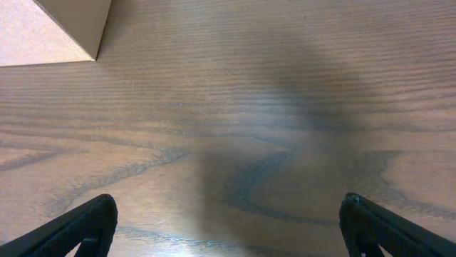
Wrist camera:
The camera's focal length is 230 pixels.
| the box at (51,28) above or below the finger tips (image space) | above |
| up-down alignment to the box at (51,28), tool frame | up 6.7 cm |
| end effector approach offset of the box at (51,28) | 13.3 cm |
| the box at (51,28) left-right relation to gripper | left |
